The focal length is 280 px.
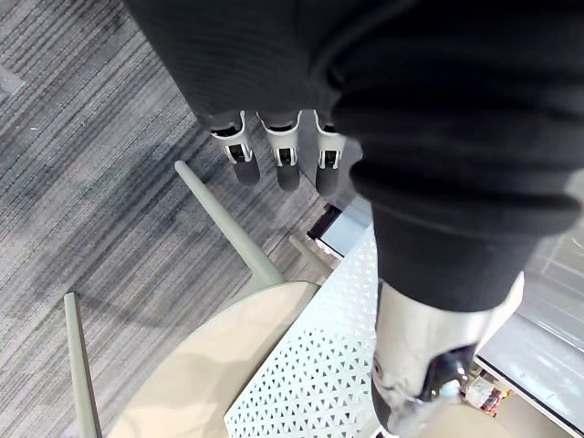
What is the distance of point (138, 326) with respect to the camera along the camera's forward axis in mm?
731

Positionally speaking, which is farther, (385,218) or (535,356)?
(535,356)

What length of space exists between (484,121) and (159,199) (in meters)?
0.67

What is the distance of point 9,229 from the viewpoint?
0.48 m

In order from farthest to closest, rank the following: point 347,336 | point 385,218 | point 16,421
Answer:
1. point 16,421
2. point 347,336
3. point 385,218

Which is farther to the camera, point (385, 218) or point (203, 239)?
point (203, 239)

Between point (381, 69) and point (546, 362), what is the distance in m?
0.67

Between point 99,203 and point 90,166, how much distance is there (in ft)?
0.25

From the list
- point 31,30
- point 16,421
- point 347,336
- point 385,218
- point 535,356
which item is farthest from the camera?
point 16,421

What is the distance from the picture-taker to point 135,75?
490 mm

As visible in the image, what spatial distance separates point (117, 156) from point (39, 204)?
0.15m

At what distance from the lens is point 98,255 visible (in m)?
0.59

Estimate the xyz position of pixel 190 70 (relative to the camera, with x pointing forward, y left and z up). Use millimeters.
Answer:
(64, 25, 36)

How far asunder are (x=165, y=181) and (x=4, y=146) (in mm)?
249

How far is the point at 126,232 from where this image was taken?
60.4 centimetres

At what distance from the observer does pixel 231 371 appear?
325 mm

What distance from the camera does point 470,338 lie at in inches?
2.77

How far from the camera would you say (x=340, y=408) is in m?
0.25

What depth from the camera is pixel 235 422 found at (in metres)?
0.33

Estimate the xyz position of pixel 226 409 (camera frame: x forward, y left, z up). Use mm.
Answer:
(346, 91, -229)

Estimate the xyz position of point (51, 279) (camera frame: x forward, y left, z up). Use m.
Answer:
(0.558, 0.503, -0.107)

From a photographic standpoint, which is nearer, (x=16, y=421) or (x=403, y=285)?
(x=403, y=285)

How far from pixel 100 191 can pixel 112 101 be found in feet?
0.56
